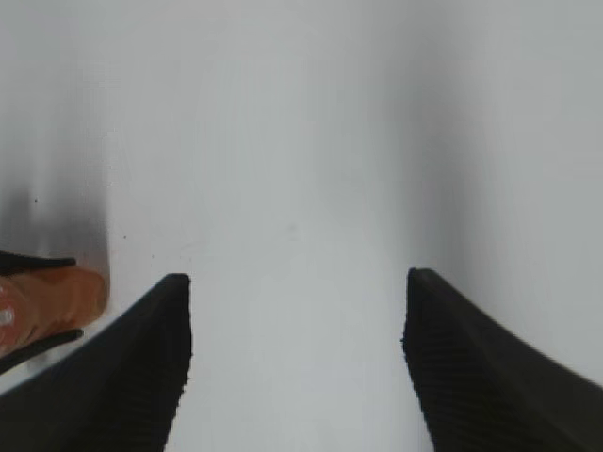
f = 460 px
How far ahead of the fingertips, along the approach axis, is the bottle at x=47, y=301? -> Roughly 203 millimeters
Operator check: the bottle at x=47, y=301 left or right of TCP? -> Left
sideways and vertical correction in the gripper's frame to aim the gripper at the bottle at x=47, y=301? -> Left 190 millimeters, down 140 millimeters
